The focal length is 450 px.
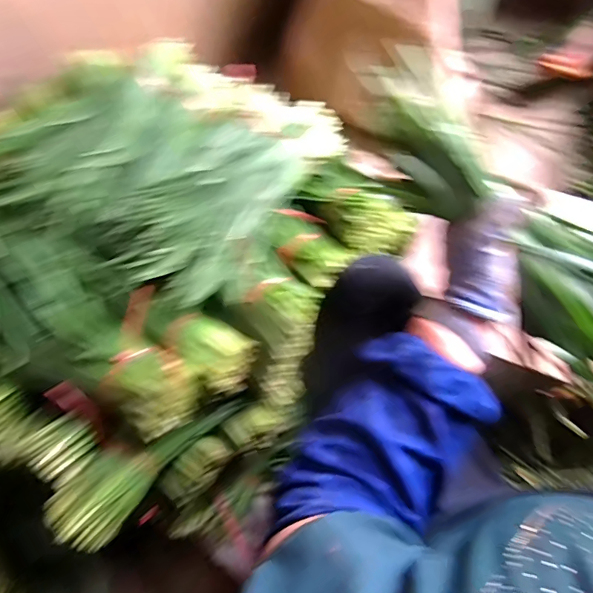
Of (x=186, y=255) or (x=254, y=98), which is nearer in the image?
(x=186, y=255)

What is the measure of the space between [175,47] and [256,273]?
1.675 feet

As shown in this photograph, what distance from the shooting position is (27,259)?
72.3cm

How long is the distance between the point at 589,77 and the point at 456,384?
3.952 ft

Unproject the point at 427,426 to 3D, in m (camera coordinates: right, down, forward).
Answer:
(0.106, 0.104, 0.354)

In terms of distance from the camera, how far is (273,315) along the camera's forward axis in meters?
0.633

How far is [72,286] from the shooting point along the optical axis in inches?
27.97

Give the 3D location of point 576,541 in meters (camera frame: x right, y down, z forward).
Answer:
(0.156, 0.136, 0.239)

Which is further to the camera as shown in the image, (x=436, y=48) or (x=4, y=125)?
(x=436, y=48)

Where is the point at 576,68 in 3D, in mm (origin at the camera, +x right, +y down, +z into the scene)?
(748, -609, 1137)

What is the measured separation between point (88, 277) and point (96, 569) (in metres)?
0.537

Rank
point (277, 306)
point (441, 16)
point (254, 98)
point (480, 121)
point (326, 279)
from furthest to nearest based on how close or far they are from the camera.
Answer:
point (480, 121)
point (441, 16)
point (254, 98)
point (326, 279)
point (277, 306)

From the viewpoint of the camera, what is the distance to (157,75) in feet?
2.814

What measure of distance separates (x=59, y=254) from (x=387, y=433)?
61.6 centimetres

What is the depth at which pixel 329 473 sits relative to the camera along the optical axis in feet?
1.148

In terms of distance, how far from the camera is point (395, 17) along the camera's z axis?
3.350 ft

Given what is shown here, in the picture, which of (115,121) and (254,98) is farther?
(254,98)

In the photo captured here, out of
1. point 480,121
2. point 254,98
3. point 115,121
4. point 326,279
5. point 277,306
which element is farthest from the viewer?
point 480,121

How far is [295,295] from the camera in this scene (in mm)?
652

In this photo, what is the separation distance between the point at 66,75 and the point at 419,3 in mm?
774

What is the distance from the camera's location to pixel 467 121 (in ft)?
3.838

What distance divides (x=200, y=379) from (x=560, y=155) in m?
1.064

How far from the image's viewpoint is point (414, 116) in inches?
13.71
